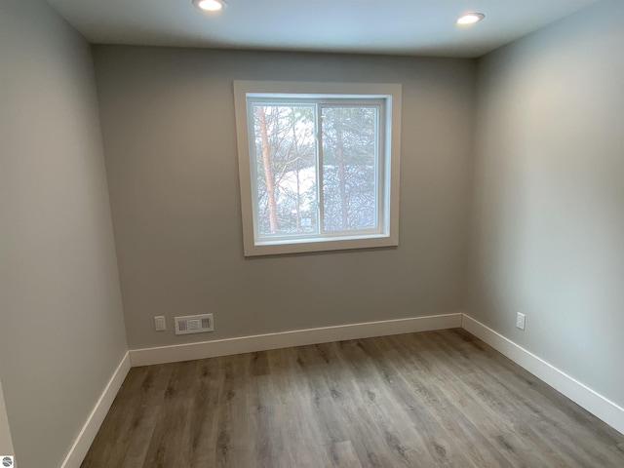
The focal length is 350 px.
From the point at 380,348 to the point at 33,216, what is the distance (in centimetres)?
242

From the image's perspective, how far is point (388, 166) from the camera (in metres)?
2.83

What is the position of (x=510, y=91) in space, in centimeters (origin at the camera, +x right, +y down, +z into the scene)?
(140, -101, 249)

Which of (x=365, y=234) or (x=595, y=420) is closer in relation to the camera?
(x=595, y=420)

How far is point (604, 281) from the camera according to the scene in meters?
1.93

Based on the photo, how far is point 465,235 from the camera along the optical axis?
10.1ft

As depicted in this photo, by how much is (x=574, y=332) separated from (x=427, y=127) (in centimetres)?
175

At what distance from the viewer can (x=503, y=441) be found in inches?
73.0

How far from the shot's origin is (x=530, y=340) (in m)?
2.47

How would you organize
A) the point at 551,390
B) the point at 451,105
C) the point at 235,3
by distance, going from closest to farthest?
1. the point at 235,3
2. the point at 551,390
3. the point at 451,105

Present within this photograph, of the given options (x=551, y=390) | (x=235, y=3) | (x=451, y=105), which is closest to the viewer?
(x=235, y=3)

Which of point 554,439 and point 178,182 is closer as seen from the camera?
point 554,439

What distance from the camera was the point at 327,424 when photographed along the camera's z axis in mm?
2008

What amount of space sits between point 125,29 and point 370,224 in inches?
84.5

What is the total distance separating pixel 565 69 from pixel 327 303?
2.23 m

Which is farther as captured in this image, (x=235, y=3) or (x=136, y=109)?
(x=136, y=109)

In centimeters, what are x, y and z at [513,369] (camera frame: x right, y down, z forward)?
(144, 97, 252)

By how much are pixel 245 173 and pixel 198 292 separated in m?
0.97

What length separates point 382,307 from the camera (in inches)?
119

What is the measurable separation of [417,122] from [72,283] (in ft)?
8.44

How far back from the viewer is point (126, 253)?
2.52 metres

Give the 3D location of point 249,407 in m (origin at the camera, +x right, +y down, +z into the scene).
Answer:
(-0.39, 1.07, 2.17)

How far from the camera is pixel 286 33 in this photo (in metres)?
2.18
